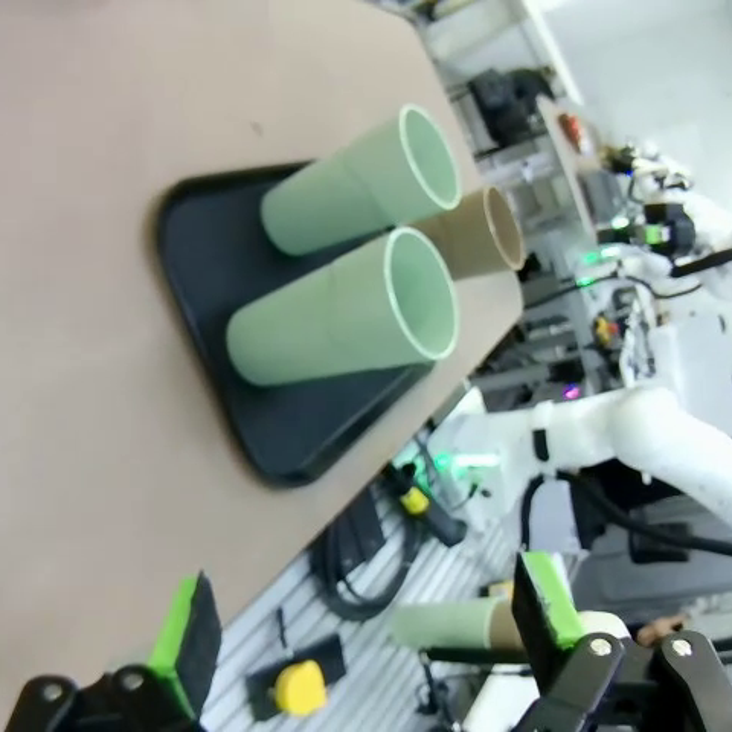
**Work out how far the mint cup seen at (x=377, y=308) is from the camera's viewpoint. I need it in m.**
0.321

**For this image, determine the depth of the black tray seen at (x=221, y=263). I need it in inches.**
17.1

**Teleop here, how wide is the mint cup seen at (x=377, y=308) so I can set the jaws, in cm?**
7.3

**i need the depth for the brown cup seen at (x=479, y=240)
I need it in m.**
0.479

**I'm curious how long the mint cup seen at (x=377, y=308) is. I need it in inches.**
6.6

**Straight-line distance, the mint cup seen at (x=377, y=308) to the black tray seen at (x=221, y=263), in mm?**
167

